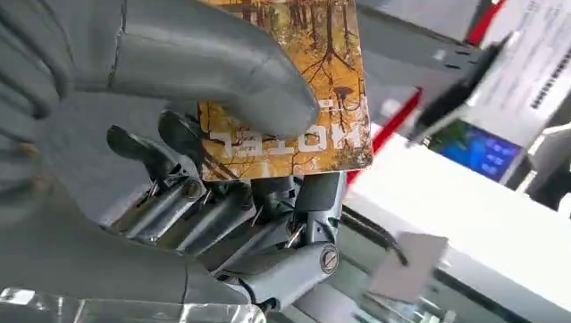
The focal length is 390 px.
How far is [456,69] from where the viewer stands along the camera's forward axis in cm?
133.0

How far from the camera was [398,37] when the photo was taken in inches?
59.83

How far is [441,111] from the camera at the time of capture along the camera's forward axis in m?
1.33

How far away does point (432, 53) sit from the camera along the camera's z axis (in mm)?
1418
